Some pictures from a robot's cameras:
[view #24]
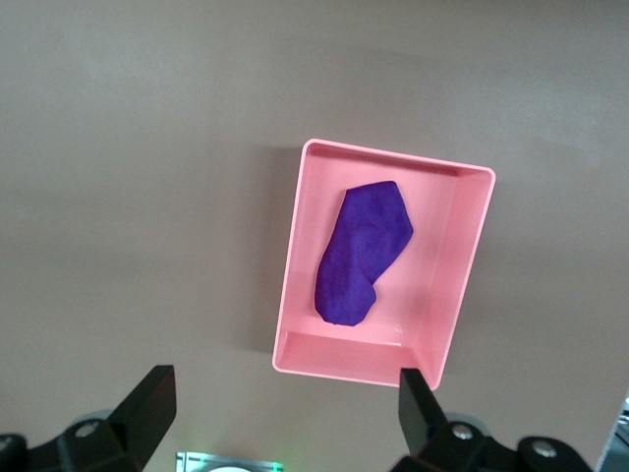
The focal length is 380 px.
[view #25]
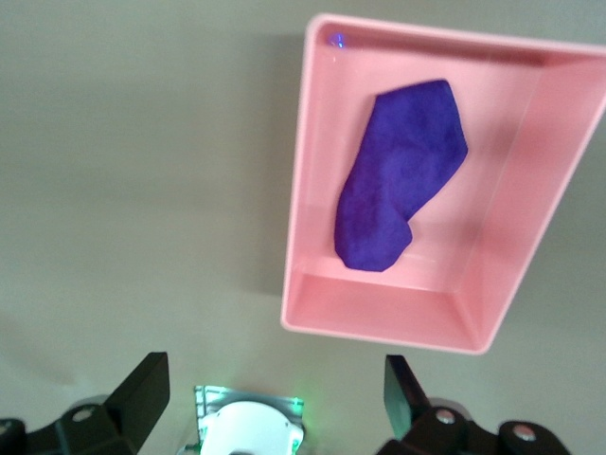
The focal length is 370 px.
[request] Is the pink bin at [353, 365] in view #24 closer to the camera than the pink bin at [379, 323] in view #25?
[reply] No.
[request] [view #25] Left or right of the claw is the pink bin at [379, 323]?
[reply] right
